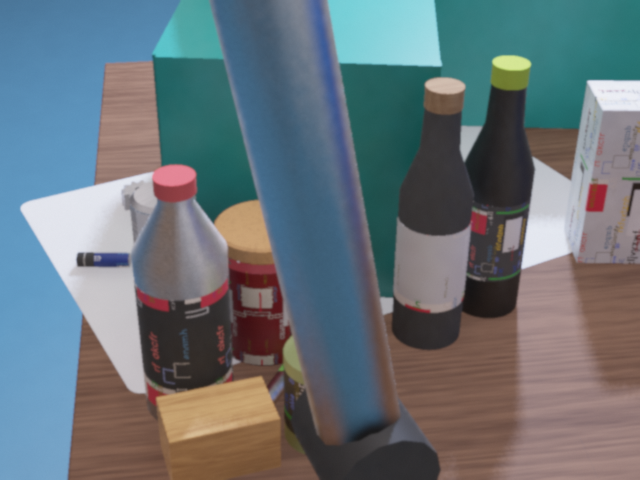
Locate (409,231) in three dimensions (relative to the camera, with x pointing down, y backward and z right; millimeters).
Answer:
(-7, -816, 72)

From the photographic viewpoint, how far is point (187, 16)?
90.2cm

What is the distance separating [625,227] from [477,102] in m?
0.315

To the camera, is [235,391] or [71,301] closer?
[235,391]

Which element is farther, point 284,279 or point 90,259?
point 90,259

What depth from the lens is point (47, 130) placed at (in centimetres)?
305.7

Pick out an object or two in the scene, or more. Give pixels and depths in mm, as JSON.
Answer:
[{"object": "battery", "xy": [103, 259], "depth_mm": 962}]

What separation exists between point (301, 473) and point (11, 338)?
1592 mm

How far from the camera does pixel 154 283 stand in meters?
0.714

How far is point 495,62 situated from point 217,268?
11.08 inches

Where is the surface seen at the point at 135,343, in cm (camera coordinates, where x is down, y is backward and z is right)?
(8.9, -87.2, -15.8)

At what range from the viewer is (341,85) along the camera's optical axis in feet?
1.491

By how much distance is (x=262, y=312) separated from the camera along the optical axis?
0.811 m

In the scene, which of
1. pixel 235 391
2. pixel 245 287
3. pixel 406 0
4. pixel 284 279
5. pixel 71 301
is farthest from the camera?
pixel 71 301

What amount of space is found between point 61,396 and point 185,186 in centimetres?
145.0

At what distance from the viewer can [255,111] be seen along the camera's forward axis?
1.460 ft

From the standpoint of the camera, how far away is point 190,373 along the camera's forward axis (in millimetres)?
754

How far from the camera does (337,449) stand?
56.8cm
